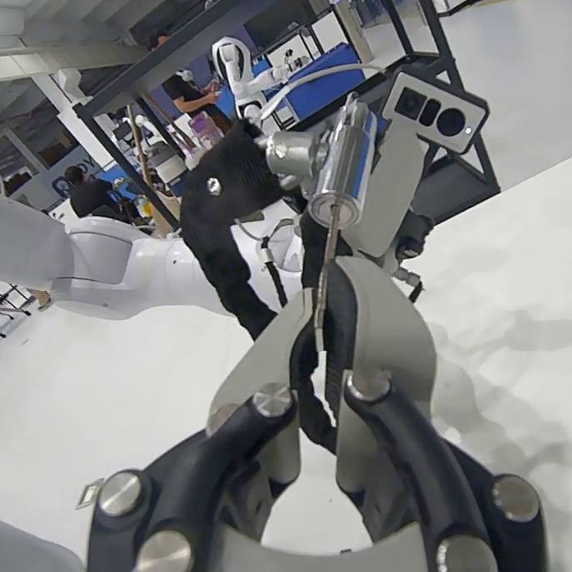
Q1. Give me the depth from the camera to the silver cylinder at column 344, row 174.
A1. 12.6 cm from the camera.

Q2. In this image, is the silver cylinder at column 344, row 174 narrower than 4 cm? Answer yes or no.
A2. yes

